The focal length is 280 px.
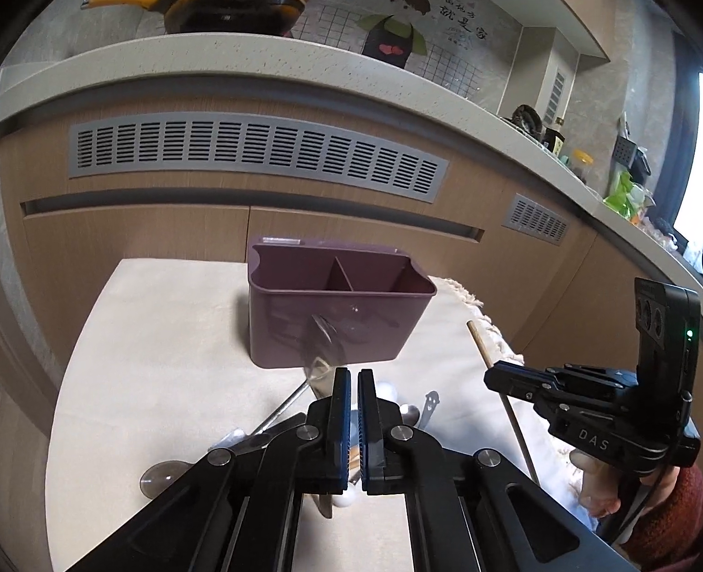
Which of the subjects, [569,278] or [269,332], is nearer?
[269,332]

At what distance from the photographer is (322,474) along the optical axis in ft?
0.196

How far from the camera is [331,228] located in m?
0.430

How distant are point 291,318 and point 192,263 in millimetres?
236

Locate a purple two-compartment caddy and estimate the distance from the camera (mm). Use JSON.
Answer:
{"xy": [342, 322], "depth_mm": 264}

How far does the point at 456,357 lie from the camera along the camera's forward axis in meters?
0.364

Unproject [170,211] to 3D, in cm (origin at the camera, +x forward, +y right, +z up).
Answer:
(33.0, -25.3, 10.7)

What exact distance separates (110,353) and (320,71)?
1.294 ft

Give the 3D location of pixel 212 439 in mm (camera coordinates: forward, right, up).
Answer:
(194, -119, -129)

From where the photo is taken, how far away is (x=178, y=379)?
22.8cm

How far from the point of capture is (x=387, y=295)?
0.852ft

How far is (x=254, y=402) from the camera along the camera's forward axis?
24.0 centimetres

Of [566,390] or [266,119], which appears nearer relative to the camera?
[566,390]

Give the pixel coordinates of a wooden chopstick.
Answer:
(482,347)

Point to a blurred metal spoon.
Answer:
(324, 338)

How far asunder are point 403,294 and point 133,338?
0.972ft

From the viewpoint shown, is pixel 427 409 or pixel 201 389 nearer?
pixel 201 389

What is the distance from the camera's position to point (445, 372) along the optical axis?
33.7cm

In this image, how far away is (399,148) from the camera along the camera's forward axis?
0.378 meters

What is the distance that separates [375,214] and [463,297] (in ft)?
0.739
